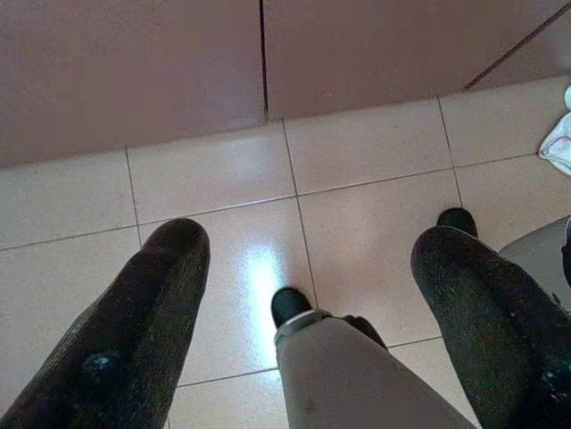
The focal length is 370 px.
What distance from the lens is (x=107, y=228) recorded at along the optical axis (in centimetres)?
64.9

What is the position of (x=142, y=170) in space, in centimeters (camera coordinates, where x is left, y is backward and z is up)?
(26.8, -66.4, 7.5)

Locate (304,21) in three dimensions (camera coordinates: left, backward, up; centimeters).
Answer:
(-1.7, -36.6, 19.2)

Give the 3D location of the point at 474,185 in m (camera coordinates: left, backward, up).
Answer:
(-0.350, -0.673, 0.048)

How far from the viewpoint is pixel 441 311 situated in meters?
0.091

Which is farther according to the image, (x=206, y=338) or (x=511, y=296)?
(x=206, y=338)

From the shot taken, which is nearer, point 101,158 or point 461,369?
point 461,369

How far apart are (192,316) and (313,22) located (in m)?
0.361

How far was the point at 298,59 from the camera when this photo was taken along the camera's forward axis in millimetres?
438

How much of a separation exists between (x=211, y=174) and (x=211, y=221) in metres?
0.085

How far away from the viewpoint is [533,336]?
0.197 ft

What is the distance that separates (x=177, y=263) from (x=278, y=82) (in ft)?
1.477

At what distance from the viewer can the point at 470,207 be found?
67.1 cm

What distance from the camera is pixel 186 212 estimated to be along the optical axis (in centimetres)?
66.0

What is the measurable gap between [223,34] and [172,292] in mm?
351

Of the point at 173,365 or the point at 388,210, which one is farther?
the point at 388,210

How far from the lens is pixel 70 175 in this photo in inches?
25.68

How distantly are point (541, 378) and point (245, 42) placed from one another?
0.394 metres

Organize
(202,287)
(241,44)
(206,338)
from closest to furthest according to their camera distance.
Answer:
(202,287), (241,44), (206,338)

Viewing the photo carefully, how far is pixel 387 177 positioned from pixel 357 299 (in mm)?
232

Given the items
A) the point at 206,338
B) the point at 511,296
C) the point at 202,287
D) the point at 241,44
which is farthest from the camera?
the point at 206,338

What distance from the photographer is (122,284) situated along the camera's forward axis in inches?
2.70

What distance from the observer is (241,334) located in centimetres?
64.2
